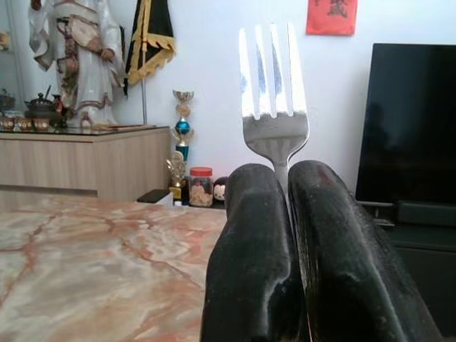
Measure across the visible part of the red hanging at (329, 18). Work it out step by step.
Physical size ≈ 19.3 cm
Edge pixels: (307, 18), (355, 18)
Size in pixels = 355 - 307 = 48 px
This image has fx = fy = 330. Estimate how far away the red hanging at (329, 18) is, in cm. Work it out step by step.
Distance from the camera = focal length * physical size / size in pixels = 330 * 19.3 / 48 = 132.7 cm
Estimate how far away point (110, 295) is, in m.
0.462
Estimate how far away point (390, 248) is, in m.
0.075
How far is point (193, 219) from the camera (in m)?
0.796
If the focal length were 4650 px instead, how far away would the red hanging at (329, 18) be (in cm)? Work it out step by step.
Distance from the camera = focal length * physical size / size in pixels = 4650 * 19.3 / 48 = 1869.7 cm
